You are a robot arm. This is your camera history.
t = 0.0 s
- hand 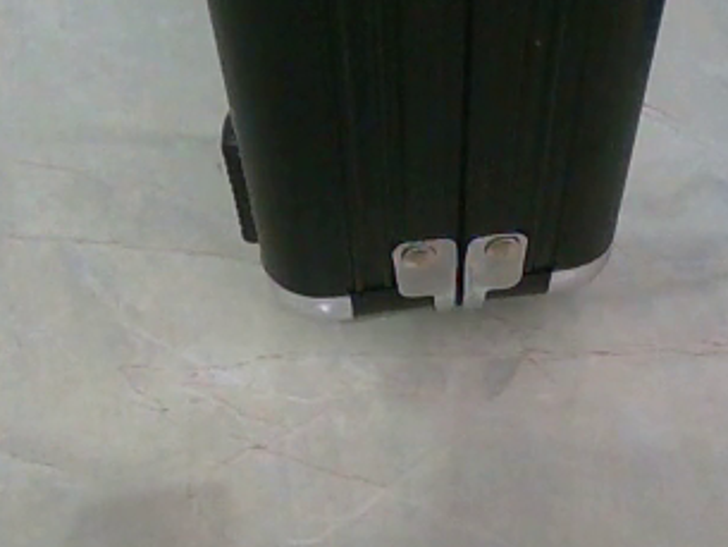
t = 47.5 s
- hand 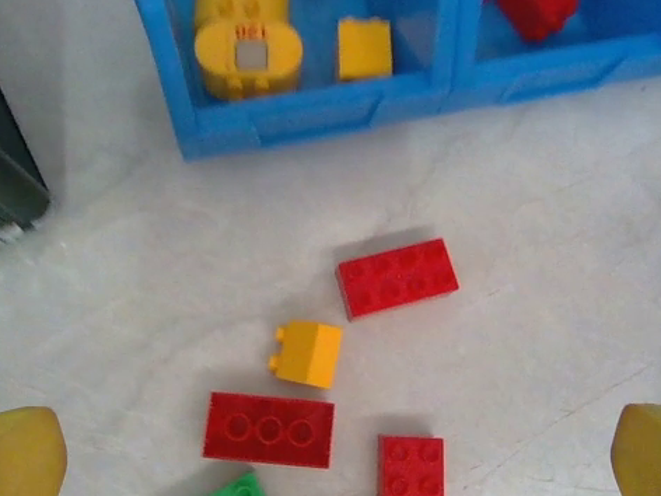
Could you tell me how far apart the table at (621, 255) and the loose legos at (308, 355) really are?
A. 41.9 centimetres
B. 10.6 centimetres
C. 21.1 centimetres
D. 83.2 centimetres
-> C
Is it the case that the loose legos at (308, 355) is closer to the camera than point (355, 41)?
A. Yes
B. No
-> A
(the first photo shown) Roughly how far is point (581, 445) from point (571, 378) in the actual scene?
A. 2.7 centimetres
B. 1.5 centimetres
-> B
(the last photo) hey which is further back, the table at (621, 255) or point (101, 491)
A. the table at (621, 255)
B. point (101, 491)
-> A
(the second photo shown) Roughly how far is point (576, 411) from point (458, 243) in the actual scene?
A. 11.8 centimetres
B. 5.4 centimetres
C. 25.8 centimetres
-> A
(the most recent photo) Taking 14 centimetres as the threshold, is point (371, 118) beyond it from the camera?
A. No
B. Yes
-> B
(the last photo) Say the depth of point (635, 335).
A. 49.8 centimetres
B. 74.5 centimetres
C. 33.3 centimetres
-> C
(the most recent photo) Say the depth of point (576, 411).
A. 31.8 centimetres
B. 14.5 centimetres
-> A
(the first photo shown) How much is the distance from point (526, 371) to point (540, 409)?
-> 0.9 centimetres
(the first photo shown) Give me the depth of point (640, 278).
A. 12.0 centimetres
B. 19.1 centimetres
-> B
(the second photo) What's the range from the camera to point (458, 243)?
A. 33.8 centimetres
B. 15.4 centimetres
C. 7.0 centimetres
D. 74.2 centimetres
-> A
